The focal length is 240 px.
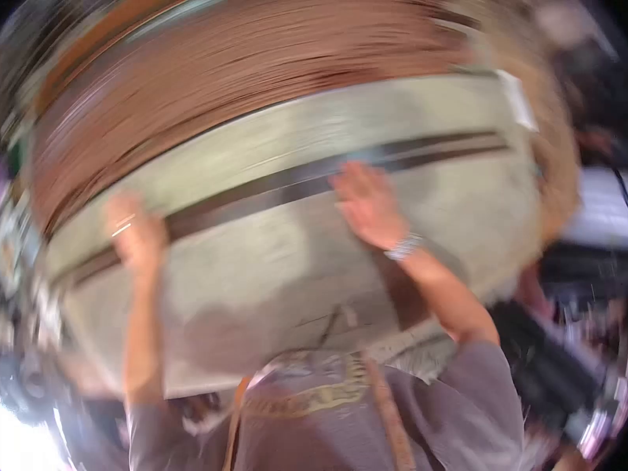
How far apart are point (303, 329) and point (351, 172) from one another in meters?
0.340

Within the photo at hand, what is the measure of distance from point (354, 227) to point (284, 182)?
159mm

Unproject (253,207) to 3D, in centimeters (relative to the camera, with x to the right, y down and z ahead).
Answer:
(-11.6, -5.5, 45.4)

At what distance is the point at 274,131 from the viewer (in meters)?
0.429

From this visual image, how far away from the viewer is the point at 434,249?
0.472 meters

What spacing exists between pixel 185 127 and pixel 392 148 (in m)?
0.415

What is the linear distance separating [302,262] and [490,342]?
0.367 meters

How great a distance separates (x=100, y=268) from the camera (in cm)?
37.7

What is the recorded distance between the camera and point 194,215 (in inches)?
17.03

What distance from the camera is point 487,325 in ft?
0.943

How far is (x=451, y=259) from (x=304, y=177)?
37.1 cm

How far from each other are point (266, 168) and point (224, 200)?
102mm

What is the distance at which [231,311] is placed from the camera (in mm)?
469

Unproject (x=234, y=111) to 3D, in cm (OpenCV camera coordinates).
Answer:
(-14.8, -24.1, 40.1)

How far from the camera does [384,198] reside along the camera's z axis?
0.436 m

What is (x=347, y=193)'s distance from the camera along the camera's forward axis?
1.415ft

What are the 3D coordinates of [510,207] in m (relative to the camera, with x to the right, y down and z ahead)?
(0.528, -0.081, 0.484)

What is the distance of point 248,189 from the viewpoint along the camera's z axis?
1.470ft
